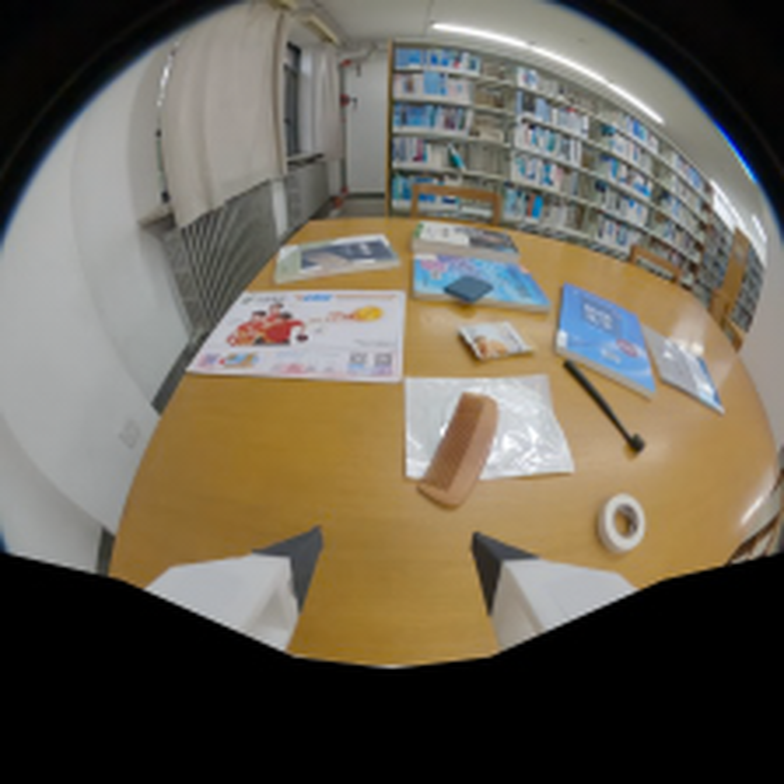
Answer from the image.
Which one's further back, the brown comb or the blue booklet?
A) the brown comb B) the blue booklet
B)

Depth of the colourful poster from the viewer?
A) 42.6 cm B) 65.7 cm
A)

Is the width of the brown comb above 2.1 cm?
A) No B) Yes
B)

Is the black toothbrush farther from the camera than the wooden table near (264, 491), or is it the other way around?
A) the wooden table B) the black toothbrush
B)

